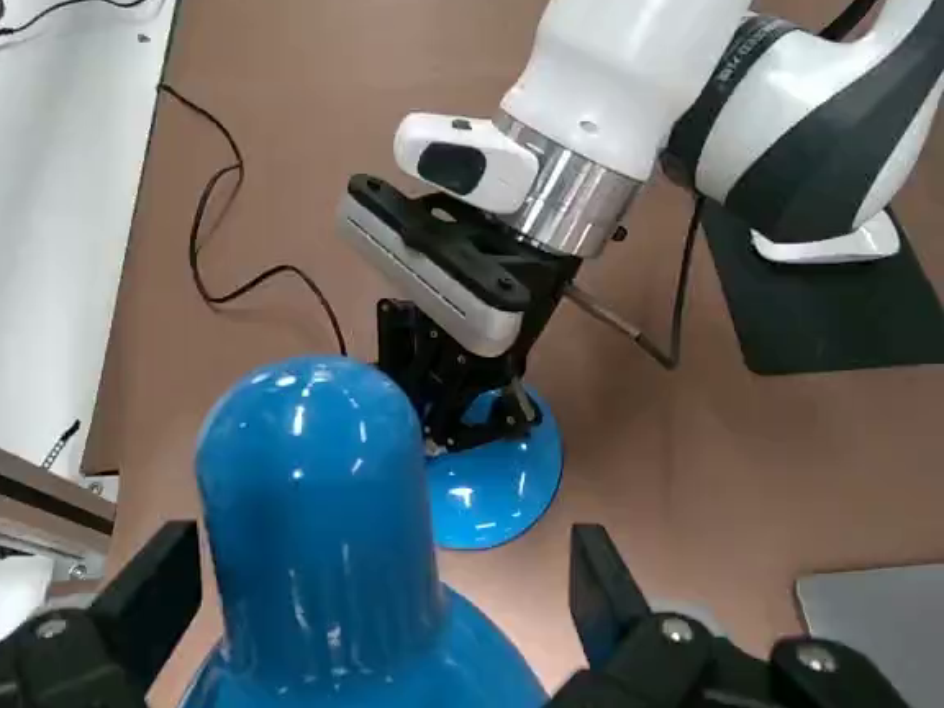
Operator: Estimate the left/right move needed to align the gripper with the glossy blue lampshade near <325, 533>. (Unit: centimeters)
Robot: My estimate is 1.1 cm left.
